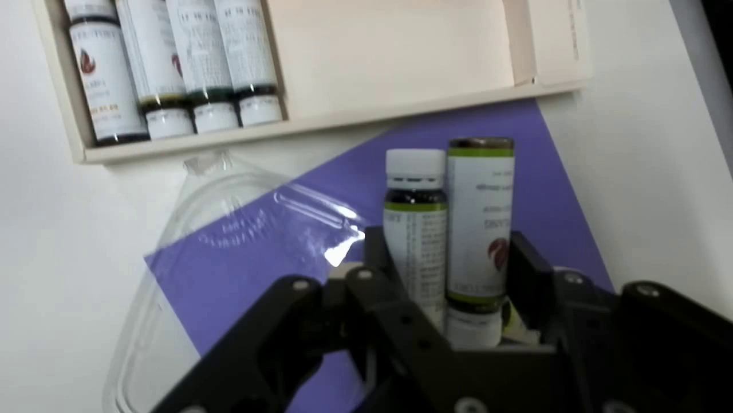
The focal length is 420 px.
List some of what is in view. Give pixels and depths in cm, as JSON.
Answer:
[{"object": "tray", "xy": [395, 52], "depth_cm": 25.1}]

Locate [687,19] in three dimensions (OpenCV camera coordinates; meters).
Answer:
(0.219, -0.129, 0.288)

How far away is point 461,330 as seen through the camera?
6.19 inches

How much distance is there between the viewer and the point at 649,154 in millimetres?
290

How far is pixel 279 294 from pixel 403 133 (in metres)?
0.166

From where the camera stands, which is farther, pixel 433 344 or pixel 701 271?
pixel 701 271

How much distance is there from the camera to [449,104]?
0.246 m

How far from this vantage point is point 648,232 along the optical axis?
295 mm

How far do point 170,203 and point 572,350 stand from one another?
0.712 feet

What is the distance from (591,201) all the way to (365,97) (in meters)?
0.169

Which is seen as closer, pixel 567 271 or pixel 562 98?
pixel 567 271

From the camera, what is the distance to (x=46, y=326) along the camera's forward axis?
23.2 cm

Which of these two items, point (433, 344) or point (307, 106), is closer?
point (433, 344)

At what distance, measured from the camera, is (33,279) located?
229 millimetres

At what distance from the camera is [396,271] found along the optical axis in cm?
14.9

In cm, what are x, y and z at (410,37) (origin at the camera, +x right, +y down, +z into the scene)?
(2.5, -10.2, 25.1)

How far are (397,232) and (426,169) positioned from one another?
2.4 centimetres

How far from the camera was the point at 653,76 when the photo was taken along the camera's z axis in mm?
286
